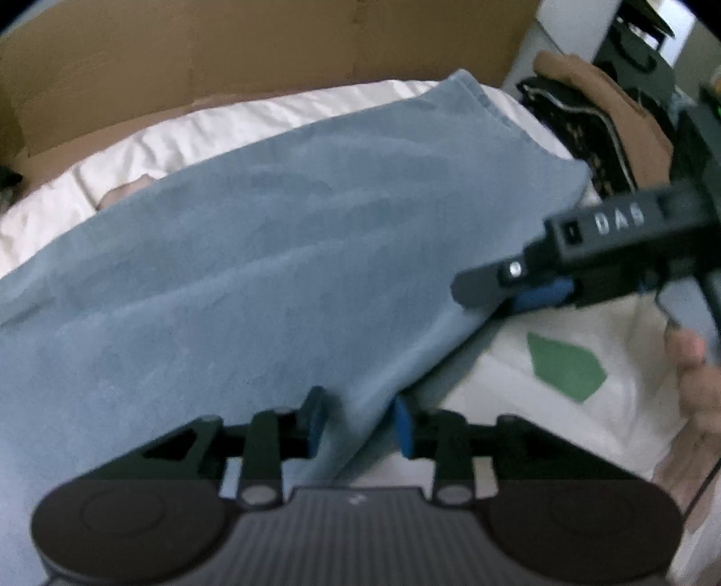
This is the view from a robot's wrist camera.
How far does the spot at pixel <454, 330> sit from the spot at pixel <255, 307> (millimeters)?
110 mm
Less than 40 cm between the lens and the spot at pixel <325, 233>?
yes
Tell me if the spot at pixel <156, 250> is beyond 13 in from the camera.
no
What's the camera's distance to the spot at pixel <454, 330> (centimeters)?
Looks like 18.5 cm.
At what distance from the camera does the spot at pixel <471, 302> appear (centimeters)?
That's 17.5 cm.
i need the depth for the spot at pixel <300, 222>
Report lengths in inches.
Around 8.1 in.
